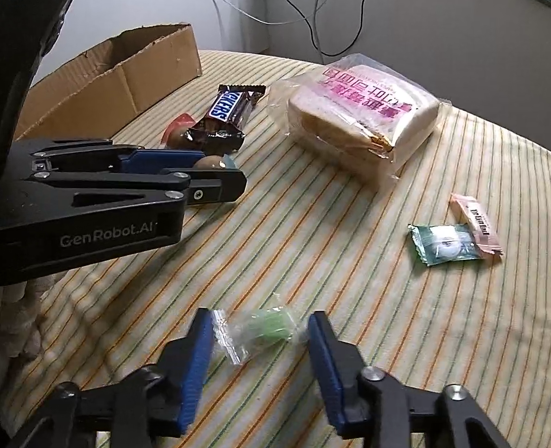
Need to know how much deeper the green candy at x=268, y=327 is than pixel x=324, y=337. In centimetres, please. Digits only.
2.1
How far from the camera would you say pixel x=416, y=208 is? In centimetres, please. Digits only.
16.1
Pixel x=90, y=110 and pixel x=62, y=280: which one is nearer to the camera?
pixel x=62, y=280
how about pixel x=446, y=50, is it farther than 33 centimeters from the camera
(yes/no)
Yes.
